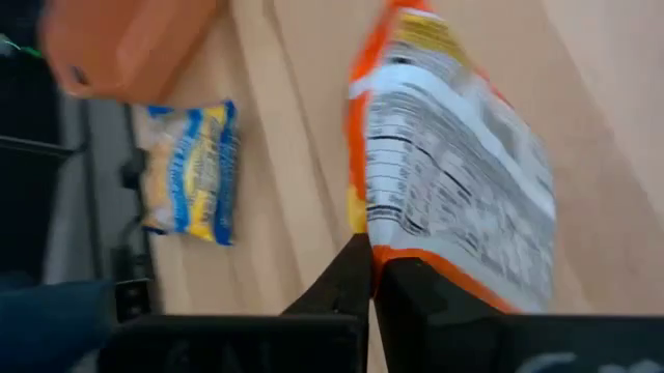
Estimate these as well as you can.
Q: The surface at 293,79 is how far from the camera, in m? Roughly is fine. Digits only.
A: 0.31
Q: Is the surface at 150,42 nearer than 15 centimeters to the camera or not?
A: no
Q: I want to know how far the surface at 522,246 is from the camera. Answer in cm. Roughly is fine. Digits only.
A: 14
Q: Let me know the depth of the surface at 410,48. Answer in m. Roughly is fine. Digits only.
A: 0.11
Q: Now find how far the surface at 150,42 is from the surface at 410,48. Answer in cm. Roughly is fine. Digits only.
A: 32
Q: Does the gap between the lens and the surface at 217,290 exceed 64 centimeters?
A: no
